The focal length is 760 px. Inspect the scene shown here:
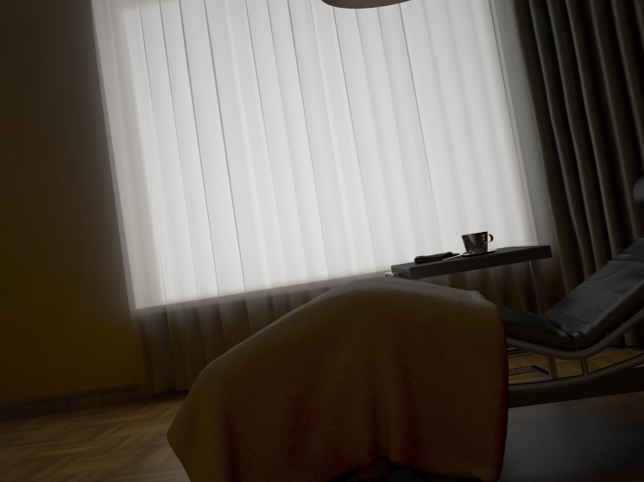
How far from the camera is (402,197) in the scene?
12.4 ft

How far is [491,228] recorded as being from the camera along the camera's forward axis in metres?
3.70

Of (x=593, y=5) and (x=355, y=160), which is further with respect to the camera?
(x=355, y=160)

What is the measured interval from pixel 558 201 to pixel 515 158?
0.31 m

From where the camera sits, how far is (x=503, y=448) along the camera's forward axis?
186 centimetres

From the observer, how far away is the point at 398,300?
1.93 metres

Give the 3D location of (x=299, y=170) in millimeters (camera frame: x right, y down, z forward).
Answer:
(-115, -356, 3808)

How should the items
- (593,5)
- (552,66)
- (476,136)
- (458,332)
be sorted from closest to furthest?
(458,332), (593,5), (552,66), (476,136)

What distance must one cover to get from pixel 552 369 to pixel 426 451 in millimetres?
1205

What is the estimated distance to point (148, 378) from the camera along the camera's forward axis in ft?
12.8

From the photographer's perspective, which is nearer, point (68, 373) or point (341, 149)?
point (341, 149)

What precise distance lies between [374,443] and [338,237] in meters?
1.97

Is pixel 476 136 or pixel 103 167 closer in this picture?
pixel 476 136

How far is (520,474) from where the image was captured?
6.32ft

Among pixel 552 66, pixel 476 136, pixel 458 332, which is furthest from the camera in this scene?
pixel 476 136

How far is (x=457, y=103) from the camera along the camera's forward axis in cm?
374

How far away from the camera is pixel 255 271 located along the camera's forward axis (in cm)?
382

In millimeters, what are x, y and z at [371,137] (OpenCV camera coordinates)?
(247, -517, 3787)

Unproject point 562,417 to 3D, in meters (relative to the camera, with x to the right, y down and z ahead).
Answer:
(0.74, 0.54, 2.39)

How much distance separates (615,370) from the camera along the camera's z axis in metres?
1.88

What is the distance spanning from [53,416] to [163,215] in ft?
3.91

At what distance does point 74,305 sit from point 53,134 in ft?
3.05

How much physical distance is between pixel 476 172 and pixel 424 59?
2.04 feet
